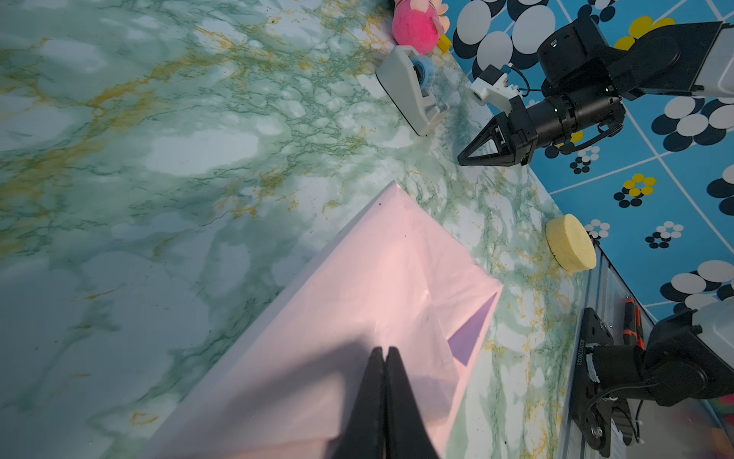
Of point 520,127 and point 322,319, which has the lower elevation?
Point 520,127
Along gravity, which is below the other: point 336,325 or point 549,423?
Point 549,423
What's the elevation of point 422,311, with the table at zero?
Approx. 12.9 cm
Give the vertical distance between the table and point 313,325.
Approx. 12.9 cm
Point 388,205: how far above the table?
Approx. 13.0 cm
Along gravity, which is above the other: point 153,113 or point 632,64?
Point 632,64
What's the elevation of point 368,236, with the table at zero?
Approx. 12.9 cm
